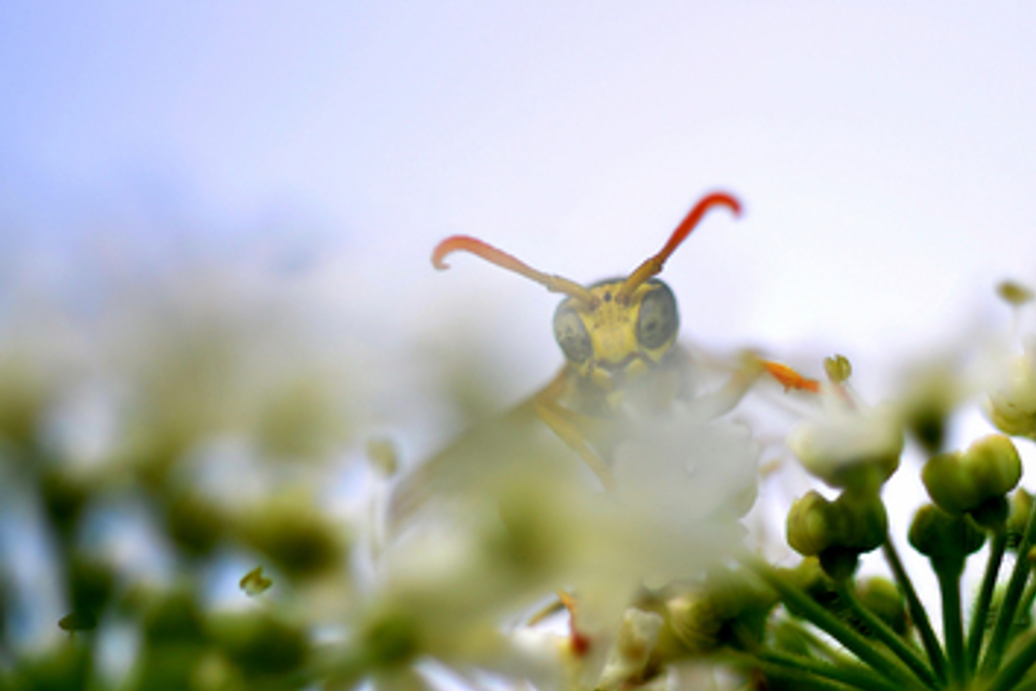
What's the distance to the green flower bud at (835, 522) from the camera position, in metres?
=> 0.051 metres or so.
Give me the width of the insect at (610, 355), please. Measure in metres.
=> 0.008 metres
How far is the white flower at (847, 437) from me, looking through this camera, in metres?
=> Estimated at 0.052 metres.
